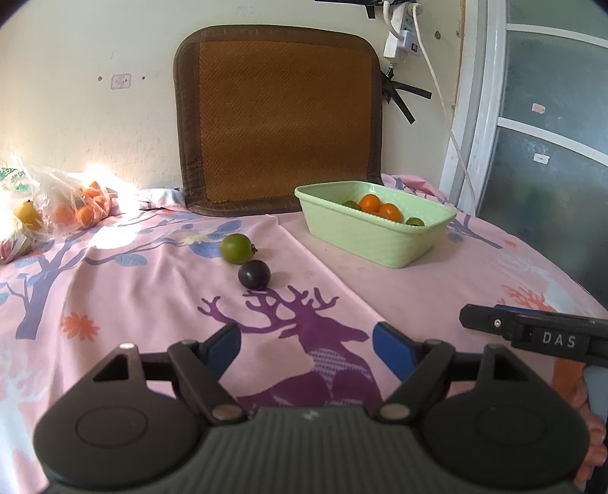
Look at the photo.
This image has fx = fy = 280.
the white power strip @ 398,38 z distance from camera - 39.0 centimetres.
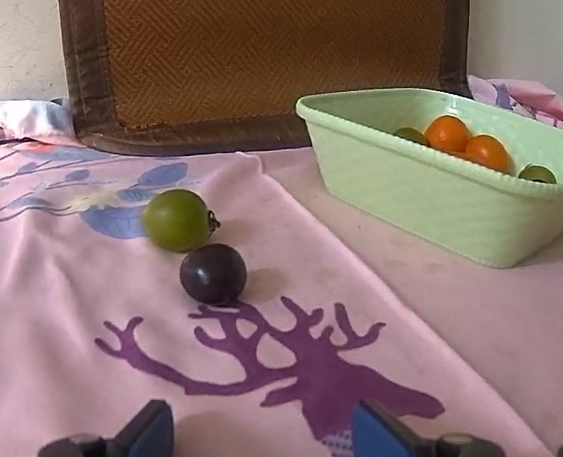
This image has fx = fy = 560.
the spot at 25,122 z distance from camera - 40.0 centimetres.
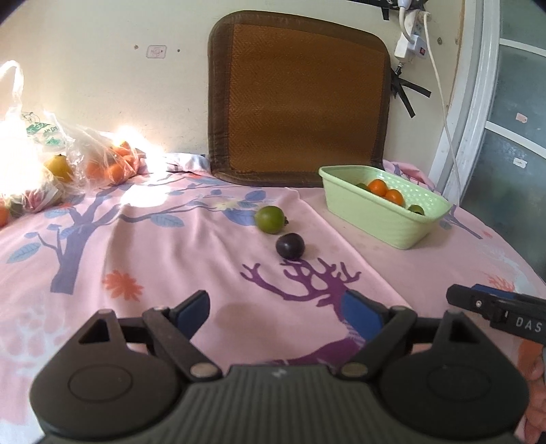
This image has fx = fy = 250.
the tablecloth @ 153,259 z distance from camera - 19.8 centimetres.
